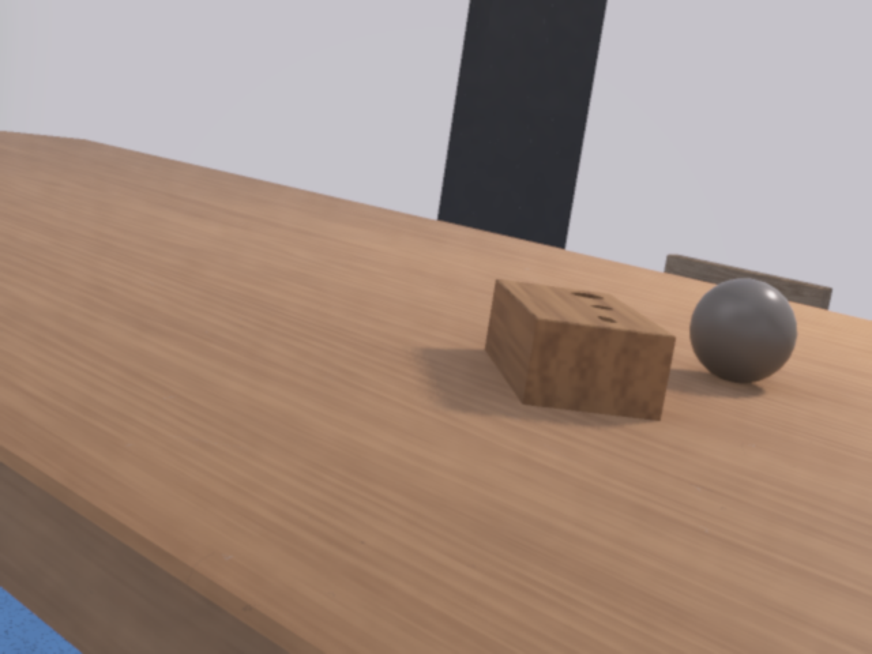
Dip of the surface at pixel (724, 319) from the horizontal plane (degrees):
75
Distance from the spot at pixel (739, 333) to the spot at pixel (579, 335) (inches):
4
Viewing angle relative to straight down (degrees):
80
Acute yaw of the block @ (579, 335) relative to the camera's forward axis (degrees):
7
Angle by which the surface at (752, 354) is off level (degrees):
73
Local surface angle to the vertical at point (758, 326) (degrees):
15
